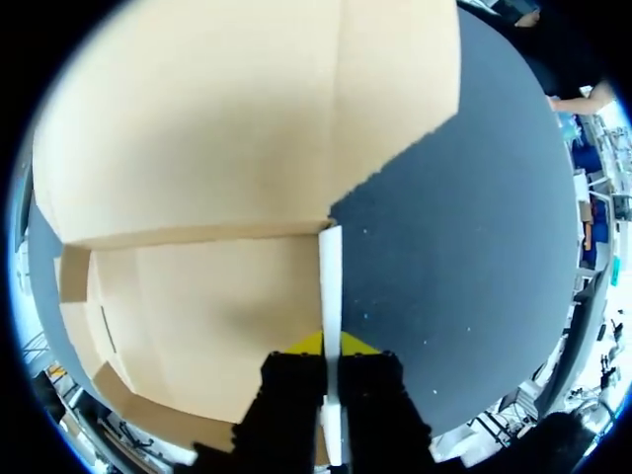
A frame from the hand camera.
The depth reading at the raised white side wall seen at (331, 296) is 7.5 cm.
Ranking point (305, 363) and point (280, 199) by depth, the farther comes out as point (280, 199).
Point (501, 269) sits 12.3 cm from the camera.
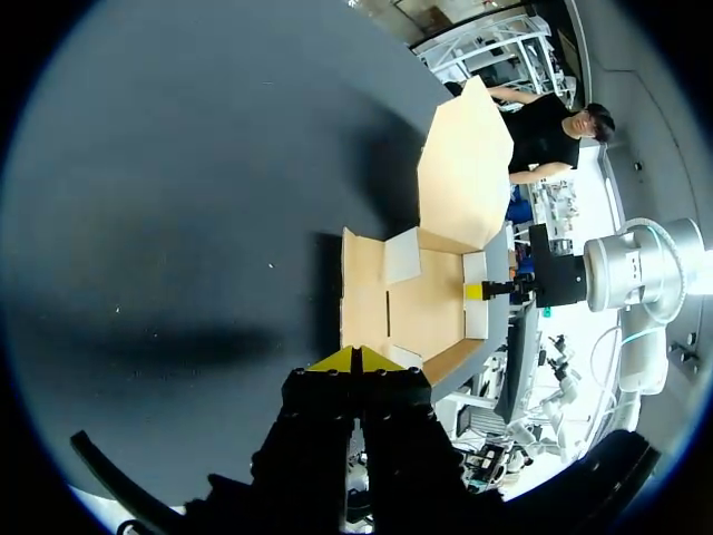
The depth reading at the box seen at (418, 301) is 25.1 cm.
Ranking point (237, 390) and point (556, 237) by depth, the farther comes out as point (556, 237).
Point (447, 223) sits 22.8 cm from the camera.
